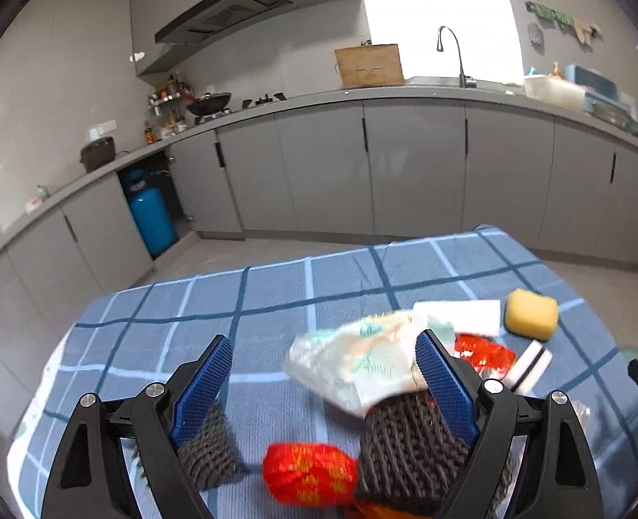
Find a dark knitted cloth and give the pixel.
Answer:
(409, 445)

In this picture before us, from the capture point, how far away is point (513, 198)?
90.1 centimetres

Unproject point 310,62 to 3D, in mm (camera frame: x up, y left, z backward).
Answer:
(1265, 57, -1342)

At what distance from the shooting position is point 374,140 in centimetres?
101.8

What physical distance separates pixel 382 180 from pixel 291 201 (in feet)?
1.587

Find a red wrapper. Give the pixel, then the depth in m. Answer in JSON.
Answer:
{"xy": [309, 475], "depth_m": 0.130}

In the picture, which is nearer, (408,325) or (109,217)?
(408,325)

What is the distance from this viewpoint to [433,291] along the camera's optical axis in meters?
0.319

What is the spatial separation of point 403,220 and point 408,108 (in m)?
0.518

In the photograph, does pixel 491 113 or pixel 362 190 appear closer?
pixel 491 113

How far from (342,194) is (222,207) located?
78.3cm

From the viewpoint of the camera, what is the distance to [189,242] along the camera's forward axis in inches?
67.83

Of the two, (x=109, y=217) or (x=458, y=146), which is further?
(x=109, y=217)

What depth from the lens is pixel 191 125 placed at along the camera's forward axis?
1696mm

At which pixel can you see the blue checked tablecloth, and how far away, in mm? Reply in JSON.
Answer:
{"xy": [196, 326], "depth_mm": 336}

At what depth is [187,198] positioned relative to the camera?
1.601m

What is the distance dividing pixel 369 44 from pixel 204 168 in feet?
4.060

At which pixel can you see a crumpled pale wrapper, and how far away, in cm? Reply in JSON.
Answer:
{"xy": [359, 360], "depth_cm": 15.6}

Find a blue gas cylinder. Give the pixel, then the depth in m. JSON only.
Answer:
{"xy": [152, 215], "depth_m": 1.464}

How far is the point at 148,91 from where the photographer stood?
60.52 inches

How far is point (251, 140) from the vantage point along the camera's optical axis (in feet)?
3.985

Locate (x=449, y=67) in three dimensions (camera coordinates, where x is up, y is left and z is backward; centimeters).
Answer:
(112.8, -75.5, -109.0)
